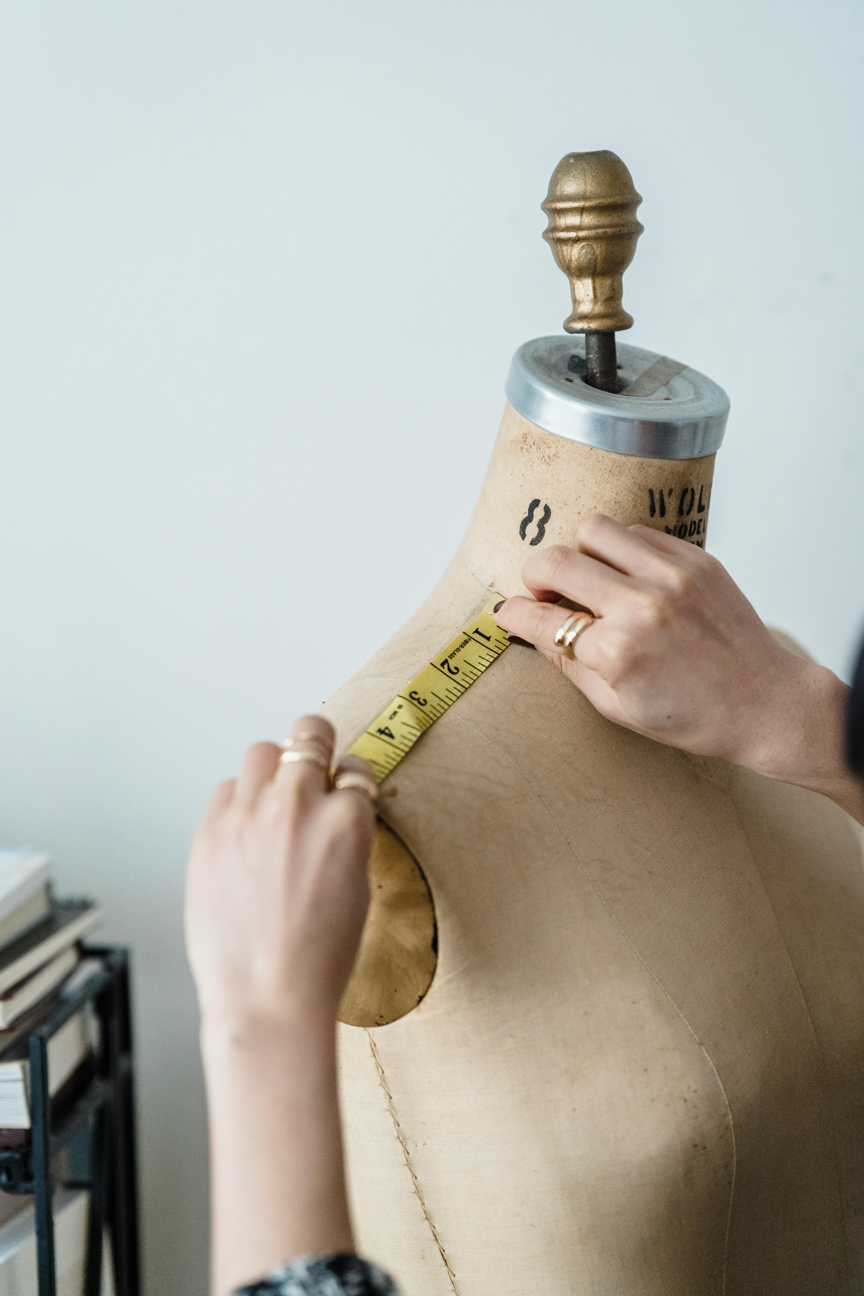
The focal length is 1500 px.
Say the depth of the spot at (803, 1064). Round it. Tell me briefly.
Maybe 81 cm.

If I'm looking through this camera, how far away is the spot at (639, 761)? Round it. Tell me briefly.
Estimated at 84 cm.

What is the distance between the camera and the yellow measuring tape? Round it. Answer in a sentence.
It's roughly 80 cm from the lens.

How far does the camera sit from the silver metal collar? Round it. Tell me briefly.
80 cm from the camera.

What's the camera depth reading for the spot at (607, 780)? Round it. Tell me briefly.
Close to 82 cm.

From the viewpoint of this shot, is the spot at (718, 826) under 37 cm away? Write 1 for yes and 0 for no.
0

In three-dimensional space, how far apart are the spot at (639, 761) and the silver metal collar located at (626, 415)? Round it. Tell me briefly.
19 cm or so.

